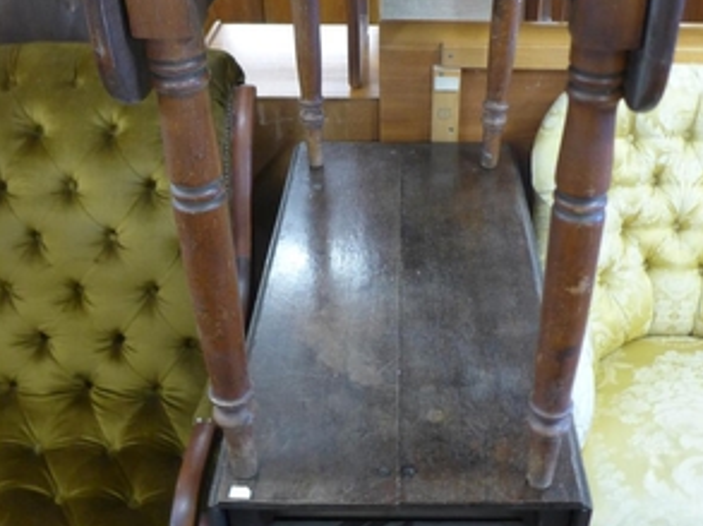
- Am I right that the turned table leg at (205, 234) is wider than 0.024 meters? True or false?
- true
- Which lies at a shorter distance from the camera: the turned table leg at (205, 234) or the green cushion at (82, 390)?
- the turned table leg
